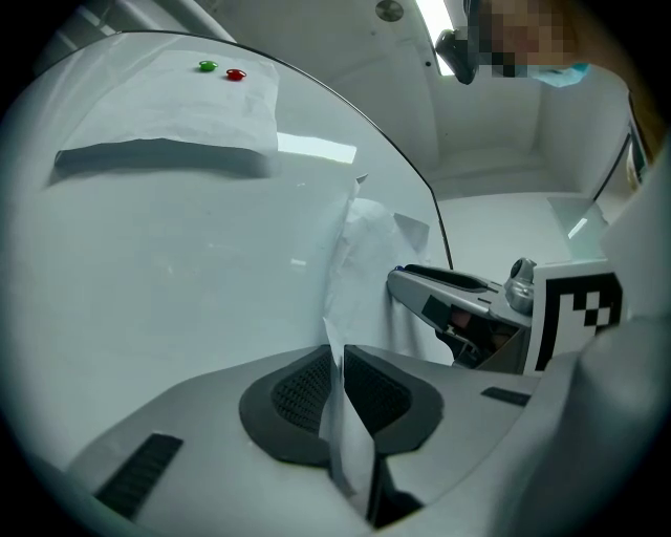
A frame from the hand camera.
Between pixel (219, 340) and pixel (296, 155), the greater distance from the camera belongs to pixel (296, 155).
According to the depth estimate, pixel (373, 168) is 0.237 metres from the camera.
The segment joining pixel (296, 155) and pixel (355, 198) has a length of 0.081 metres.
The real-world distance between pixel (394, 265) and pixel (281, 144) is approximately 0.185 metres.
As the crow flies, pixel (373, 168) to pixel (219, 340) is 0.294 metres.
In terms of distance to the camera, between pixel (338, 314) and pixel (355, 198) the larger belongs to pixel (355, 198).
